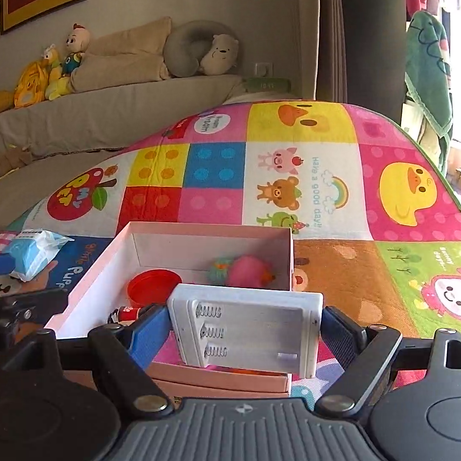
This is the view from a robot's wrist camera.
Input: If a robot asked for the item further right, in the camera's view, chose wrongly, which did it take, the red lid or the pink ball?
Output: the red lid
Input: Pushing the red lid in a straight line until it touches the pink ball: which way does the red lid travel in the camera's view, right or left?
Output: right
